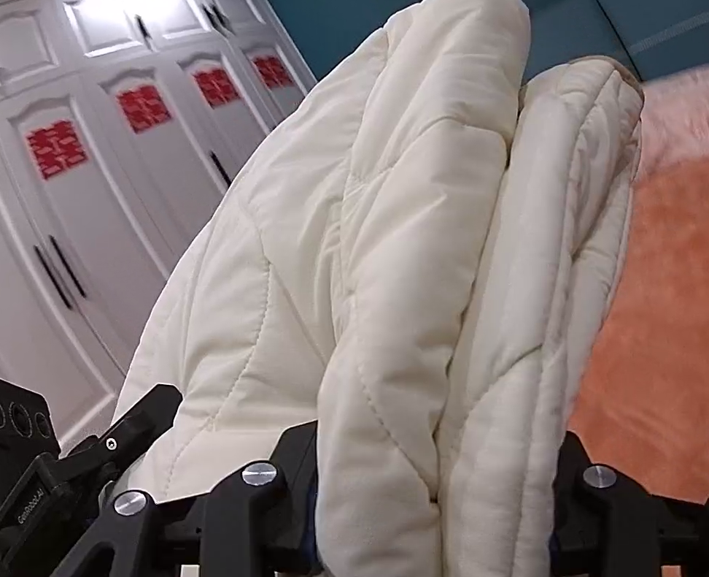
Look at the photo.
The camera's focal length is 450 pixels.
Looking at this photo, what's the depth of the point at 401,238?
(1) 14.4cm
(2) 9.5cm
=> 2
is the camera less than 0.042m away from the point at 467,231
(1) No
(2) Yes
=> 1
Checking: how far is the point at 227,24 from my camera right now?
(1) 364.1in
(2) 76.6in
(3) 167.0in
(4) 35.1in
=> 2
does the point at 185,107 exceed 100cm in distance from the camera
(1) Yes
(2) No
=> 1
